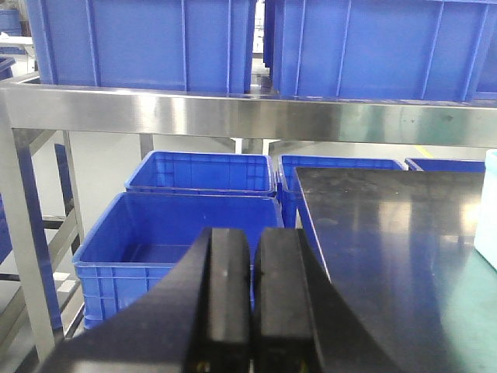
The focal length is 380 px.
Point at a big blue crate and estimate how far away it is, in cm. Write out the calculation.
Location: (154, 44)
Opposite edges: (36, 46), (251, 46)
Apparent size = 251 − 36 = 215 px
True size ≈ 31.9 cm
Distance from the camera = focal length × true size ÷ apparent size = 380 × 31.9 ÷ 215 = 56.4 cm
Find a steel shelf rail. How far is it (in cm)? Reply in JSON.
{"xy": [35, 108], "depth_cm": 54.5}
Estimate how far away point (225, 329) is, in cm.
8.3
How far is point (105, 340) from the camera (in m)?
0.063
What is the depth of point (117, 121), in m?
0.556
